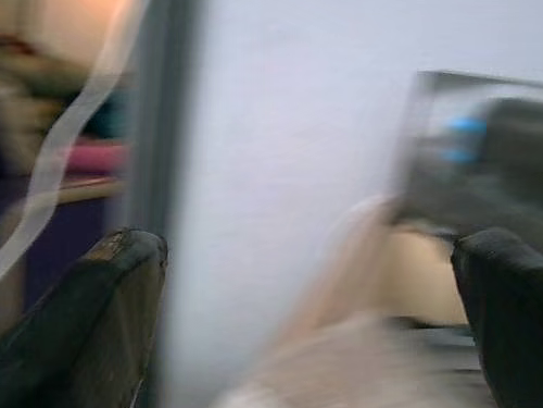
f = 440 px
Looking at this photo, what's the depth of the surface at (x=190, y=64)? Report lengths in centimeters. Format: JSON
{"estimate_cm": 62.7}
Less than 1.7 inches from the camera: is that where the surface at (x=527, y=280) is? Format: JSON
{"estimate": false}
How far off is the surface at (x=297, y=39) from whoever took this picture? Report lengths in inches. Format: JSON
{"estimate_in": 22.4}
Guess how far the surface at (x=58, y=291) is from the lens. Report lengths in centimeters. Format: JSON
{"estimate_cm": 6.9}
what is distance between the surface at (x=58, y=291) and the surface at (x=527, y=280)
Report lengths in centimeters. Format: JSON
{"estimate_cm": 7.6}
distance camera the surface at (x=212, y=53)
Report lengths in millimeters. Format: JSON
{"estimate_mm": 613}
